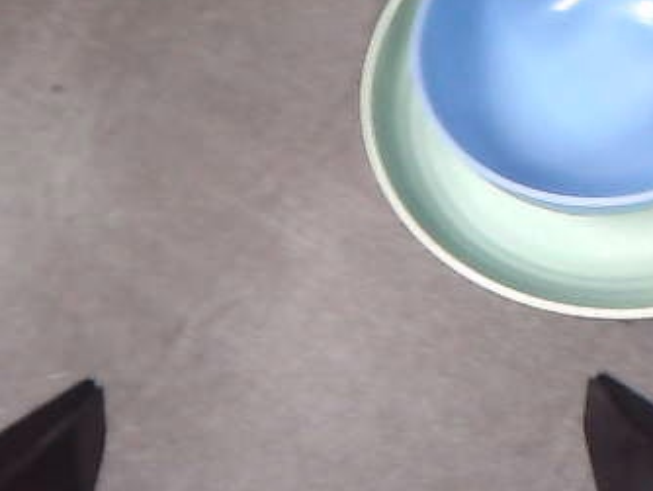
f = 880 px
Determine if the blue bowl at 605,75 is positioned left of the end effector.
nope
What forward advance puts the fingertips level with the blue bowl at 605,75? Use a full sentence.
Along where the gripper points, the separation between its tips and the blue bowl at 605,75 is 26.2 cm.
